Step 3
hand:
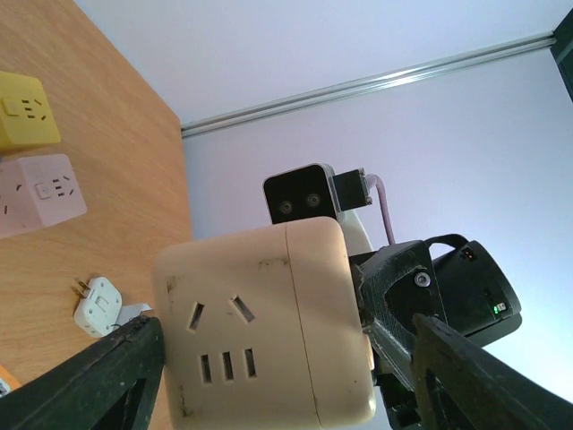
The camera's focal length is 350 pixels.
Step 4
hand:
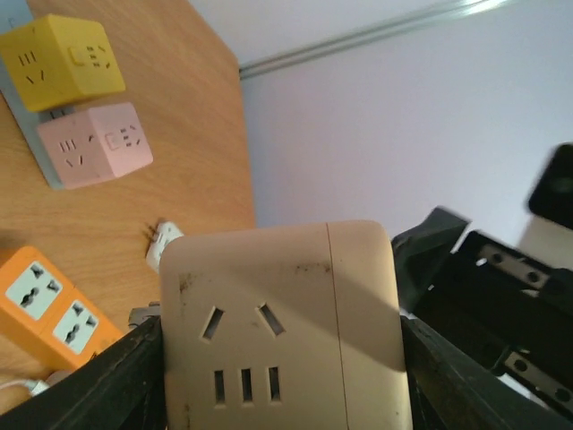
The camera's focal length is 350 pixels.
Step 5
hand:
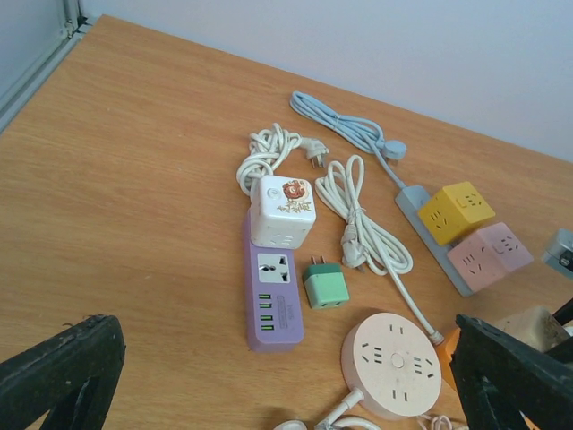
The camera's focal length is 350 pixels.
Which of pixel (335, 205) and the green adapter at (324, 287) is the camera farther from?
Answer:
Pixel (335, 205)
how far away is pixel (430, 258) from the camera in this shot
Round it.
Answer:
0.49 m
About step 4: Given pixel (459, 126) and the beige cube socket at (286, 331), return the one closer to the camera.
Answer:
The beige cube socket at (286, 331)
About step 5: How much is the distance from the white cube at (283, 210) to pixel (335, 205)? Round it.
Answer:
0.15 m
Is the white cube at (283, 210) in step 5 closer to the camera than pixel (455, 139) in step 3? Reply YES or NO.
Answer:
YES
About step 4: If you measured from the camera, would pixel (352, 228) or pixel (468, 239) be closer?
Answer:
Pixel (352, 228)
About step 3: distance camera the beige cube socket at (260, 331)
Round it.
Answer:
0.09 m
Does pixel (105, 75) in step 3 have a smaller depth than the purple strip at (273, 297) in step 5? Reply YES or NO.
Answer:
NO
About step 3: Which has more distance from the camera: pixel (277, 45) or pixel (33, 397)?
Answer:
Pixel (277, 45)
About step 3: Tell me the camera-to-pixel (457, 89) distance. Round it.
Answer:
0.85 m
